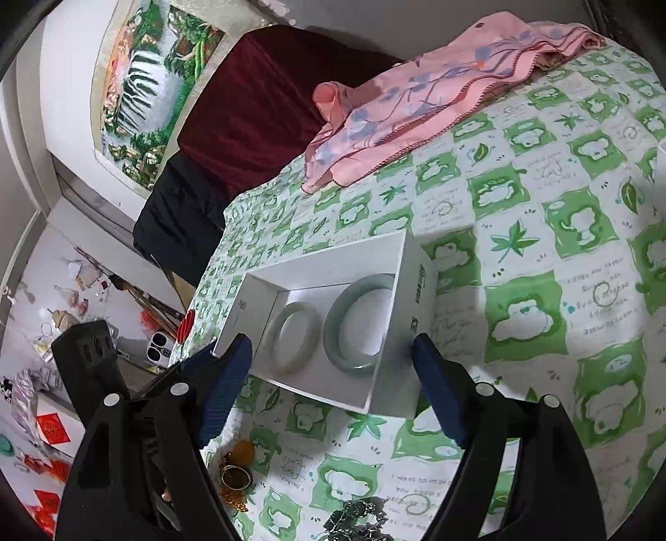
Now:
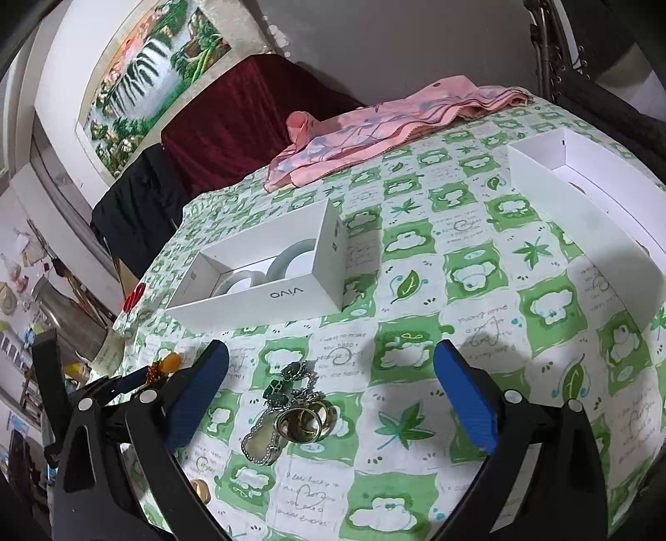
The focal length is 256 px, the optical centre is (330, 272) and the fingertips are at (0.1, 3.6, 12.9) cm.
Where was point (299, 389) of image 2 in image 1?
[364, 525]
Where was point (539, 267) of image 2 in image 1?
out of view
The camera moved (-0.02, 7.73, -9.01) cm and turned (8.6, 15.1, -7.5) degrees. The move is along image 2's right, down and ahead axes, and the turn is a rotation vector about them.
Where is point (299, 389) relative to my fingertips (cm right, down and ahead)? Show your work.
Match in image 1: (364, 525)
Lens distortion: too large to triangulate
Depth ≈ 15.6 cm
Right of the camera ≈ -2.1 cm
Down from the camera ≈ 7.7 cm
From the fingertips = (right, down, depth) - fingertips = (-2.1, 7.7, 15.6) - (0.1, 3.6, 12.9) = (-2.2, 4.1, 2.7) cm
Would the fingertips close on that exact spot? no
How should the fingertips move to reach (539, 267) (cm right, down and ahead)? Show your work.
Match in image 1: out of view, so can't triangulate
Depth ≈ 12.8 cm
Right of the camera ≈ 13.8 cm
Down from the camera ≈ -0.4 cm
From the fingertips = (right, down, depth) - fingertips = (13.8, -0.4, 12.8) - (0.1, 3.6, 12.9) = (13.7, -4.0, -0.1) cm
Would the fingertips close on that exact spot? no
